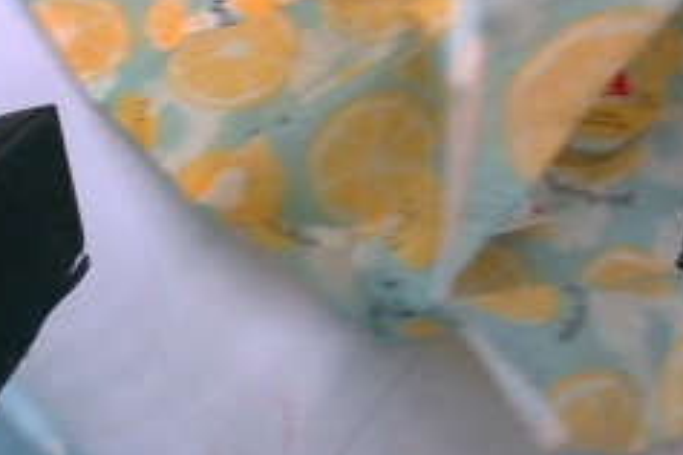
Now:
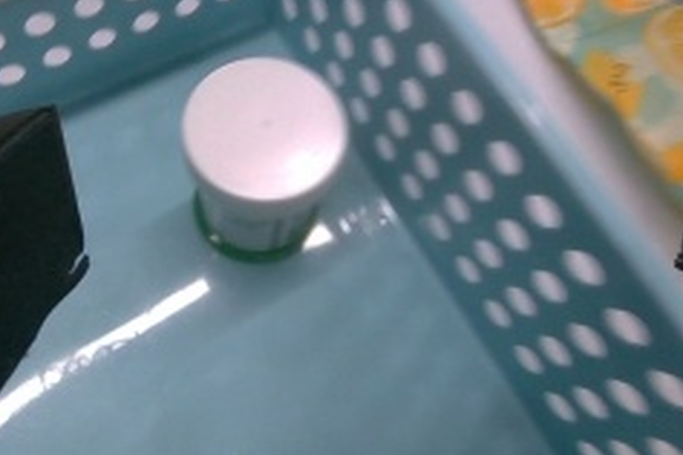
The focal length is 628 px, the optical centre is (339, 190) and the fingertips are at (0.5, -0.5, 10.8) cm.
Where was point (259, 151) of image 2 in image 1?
out of view
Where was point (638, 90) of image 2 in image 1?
[156, 122]
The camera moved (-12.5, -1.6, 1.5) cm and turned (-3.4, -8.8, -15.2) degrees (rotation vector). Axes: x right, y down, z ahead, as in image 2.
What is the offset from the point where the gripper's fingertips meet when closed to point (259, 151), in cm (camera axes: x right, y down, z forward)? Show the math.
In image 1: out of view, so can't triangulate
Estimated depth ≈ 15.2 cm
Right of the camera = (x - centre x) · depth / focal length = (259 - 339) · 15.2 / 628 = -1.9 cm
Down from the camera = (y - centre y) · depth / focal length = (151 - 190) · 15.2 / 628 = -0.9 cm
Offset = (right, down, depth) - fingertips = (-1.9, -0.9, 15.2) - (0.5, -0.5, 10.8) = (-2.4, -0.4, 4.4) cm
Would the fingertips close on that exact spot? no
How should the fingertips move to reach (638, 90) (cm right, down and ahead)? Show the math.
In image 1: (156, 122)
Lens distortion: small
Corrected for the turn = (156, 122) rotated by (3.4, 8.8, 15.2) degrees = (283, 55)
Shift in x = 283 - 638 = -355 px
Pixels from centre = 283 - 339 = -56 px
Depth = (focal length · move right - pixels from centre · move ahead) / shift = (628 · (-12.5) - (-56) · 1.5) / (-355) = (-7850 - (-84)) / (-355) = -7766 / (-355) = 21.9 cm
Right of the camera = (x - centre x) · depth / focal length = (638 - 339) · 21.9 / 628 = 10.4 cm
Down from the camera = (y - centre y) · depth / focal length = (90 - 190) · 21.9 / 628 = -3.5 cm
Offset = (right, down, depth) - fingertips = (10.4, -3.5, 21.9) - (0.5, -0.5, 10.8) = (9.9, -3.0, 11.1) cm
Would the fingertips close on that exact spot? no
